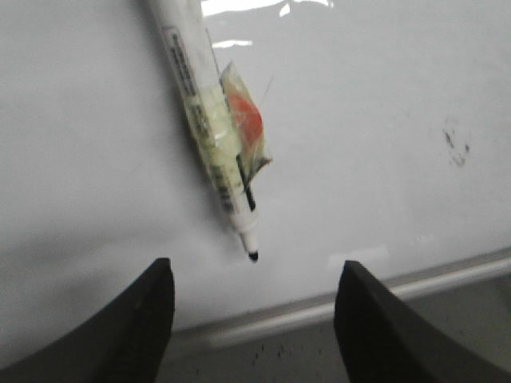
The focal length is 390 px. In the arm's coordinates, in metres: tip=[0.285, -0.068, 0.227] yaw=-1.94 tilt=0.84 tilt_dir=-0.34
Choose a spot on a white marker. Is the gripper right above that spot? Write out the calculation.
White marker: pixel (180, 20)
Spot straight below the gripper: (252, 330)
Offset right in the image ≈ -0.026 m
Offset up in the image ≈ 0.078 m
Image right, in the arm's axes = (cos(yaw), sin(yaw)) = (cos(-1.94), sin(-1.94)) = (-0.361, -0.933)
Image up, in the arm's axes = (-sin(yaw), cos(yaw)) = (0.933, -0.361)
Move = offset right × image right + offset up × image up = -0.026 × (-0.361, -0.933) + 0.078 × (0.933, -0.361) = (0.082, -0.004) m
New position = tip + move = (0.285, -0.068) + (0.082, -0.004) = (0.367, -0.072) m
Distance to move = √(0.082² + (-0.004)²) = 0.082 m
Lined up (within 0.02 m)? 0.082 ≥ 0.02, so no
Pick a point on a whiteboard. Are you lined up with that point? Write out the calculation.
Whiteboard: pixel (382, 97)
Spot straight below the gripper: (252, 330)
Offset right in the image ≈ 0.056 m
Offset up in the image ≈ 0.089 m
Image right, in the arm's axes = (cos(yaw), sin(yaw)) = (cos(-1.94), sin(-1.94)) = (-0.361, -0.933)
Image up, in the arm's axes = (-sin(yaw), cos(yaw)) = (0.933, -0.361)
Move = offset right × image right + offset up × image up = 0.056 × (-0.361, -0.933) + 0.089 × (0.933, -0.361) = (0.063, -0.084) m
New position = tip + move = (0.285, -0.068) + (0.063, -0.084) = (0.348, -0.152) m
Distance to move = √(0.063² + (-0.084)²) = 0.105 m
Lined up (within 0.02 m)? 0.105 ≥ 0.02, so no
